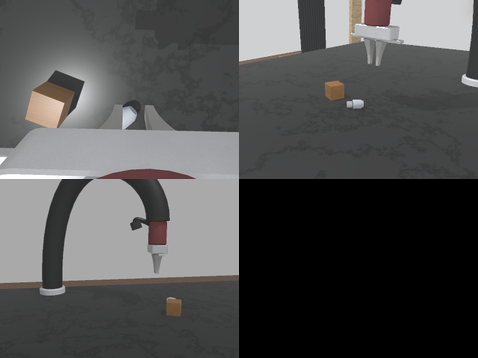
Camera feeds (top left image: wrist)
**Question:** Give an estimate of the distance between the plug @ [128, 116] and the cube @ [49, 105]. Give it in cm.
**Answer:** 8.8

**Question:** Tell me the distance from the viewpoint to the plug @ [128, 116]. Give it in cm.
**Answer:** 22.7

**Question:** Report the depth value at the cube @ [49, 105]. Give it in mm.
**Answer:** 212

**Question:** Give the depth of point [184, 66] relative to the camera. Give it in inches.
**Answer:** 8.8

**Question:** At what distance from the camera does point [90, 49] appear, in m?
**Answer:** 0.227

